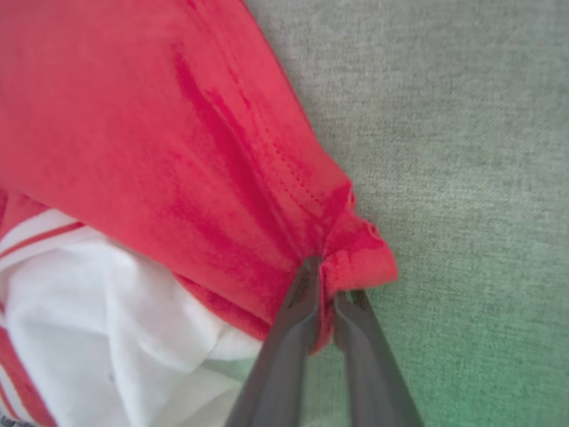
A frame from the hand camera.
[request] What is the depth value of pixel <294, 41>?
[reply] 9.3 cm.
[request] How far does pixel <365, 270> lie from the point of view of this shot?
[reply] 7.9 cm.
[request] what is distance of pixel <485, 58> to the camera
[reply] 7.4 cm.
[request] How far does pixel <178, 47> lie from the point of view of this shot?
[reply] 9.6 cm.
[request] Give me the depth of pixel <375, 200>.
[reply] 8.8 cm.
